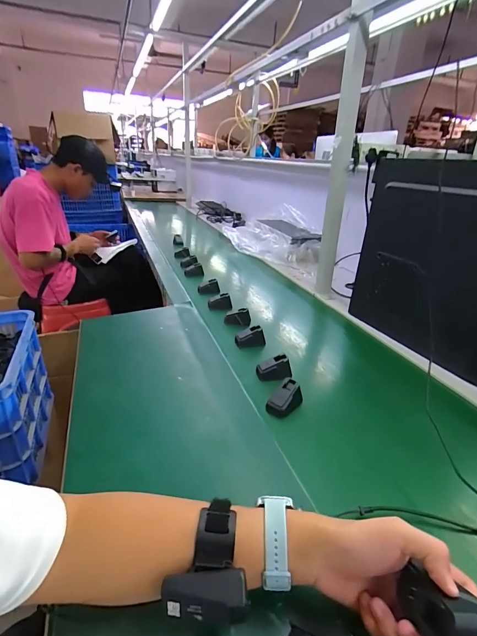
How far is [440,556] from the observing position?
0.258 metres

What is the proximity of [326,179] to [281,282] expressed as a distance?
526mm

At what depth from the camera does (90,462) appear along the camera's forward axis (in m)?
0.507

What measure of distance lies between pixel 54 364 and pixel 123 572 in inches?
41.22

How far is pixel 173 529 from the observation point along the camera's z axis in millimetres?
305

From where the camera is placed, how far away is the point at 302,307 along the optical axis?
114.3 cm

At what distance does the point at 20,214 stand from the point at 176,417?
4.083 feet

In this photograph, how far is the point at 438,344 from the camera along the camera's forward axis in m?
0.823

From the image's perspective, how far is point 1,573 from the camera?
241 mm

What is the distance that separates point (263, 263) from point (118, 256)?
0.735 m

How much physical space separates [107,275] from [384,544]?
1.649 metres

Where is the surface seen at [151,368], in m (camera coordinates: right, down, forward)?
(-0.181, 0.105, 0.702)

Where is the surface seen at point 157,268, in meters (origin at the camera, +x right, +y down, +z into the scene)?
(-0.316, -0.192, 1.306)

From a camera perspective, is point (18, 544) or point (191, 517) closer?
point (18, 544)

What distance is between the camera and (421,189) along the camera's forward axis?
665mm

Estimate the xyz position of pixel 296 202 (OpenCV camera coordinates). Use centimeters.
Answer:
(30.7, -61.0, 177.6)

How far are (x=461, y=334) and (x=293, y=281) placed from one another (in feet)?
1.781

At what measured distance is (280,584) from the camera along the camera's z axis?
0.302 metres

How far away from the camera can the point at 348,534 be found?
0.293 metres

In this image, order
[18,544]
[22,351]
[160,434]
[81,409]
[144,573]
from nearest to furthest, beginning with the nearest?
[18,544] → [144,573] → [160,434] → [81,409] → [22,351]

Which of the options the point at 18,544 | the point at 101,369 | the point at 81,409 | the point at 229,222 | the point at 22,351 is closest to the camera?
the point at 18,544

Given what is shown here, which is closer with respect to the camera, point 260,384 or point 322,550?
point 322,550
